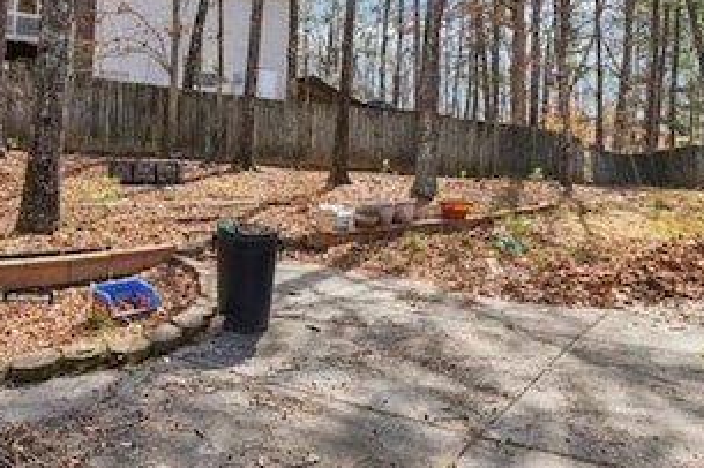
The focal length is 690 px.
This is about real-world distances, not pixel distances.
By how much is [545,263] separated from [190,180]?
17.6ft

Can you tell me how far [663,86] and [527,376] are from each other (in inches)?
975

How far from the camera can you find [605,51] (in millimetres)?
23892

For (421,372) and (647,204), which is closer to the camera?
(421,372)

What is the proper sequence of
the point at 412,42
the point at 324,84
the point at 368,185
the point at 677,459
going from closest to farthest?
1. the point at 677,459
2. the point at 368,185
3. the point at 324,84
4. the point at 412,42

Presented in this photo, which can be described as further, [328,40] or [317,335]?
[328,40]

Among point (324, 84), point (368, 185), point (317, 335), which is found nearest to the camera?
point (317, 335)

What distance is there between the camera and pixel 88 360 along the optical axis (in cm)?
332

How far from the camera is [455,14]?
18.4 meters

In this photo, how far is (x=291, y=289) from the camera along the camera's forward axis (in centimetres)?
507

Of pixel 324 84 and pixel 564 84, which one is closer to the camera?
pixel 564 84

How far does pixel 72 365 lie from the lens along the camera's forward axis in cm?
327

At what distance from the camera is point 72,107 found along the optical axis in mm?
11835

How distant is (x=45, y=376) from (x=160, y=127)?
10328 millimetres

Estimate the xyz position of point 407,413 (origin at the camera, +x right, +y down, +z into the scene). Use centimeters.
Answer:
(23, 76, 312)

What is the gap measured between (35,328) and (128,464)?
1.57m

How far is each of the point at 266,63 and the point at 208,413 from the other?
1958 centimetres

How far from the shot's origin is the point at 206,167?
37.3ft

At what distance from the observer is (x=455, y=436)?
2.91 m

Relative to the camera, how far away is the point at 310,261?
597cm

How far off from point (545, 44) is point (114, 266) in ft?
62.7

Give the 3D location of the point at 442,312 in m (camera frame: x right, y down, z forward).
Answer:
(0.60, 0.51, 4.83)

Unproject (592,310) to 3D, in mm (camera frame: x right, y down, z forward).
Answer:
(1733, 524, 5207)
